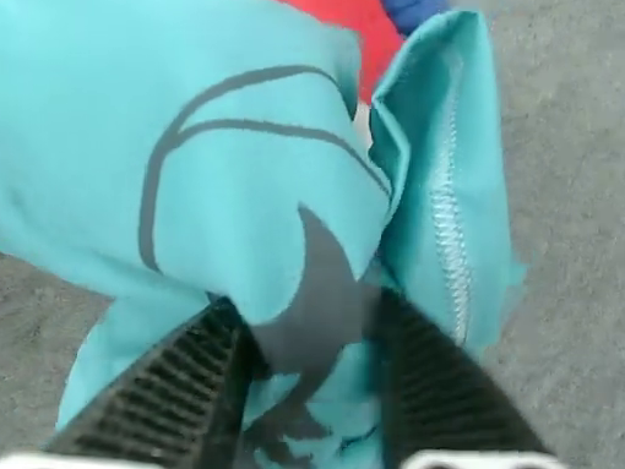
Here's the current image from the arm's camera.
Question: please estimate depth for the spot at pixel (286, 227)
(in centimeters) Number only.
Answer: 11.8

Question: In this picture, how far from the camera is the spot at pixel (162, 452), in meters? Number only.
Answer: 0.083

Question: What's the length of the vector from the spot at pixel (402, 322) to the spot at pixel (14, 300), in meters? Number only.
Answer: 0.240

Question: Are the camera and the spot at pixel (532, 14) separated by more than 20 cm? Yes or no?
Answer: yes

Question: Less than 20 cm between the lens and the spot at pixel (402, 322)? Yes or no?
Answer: yes

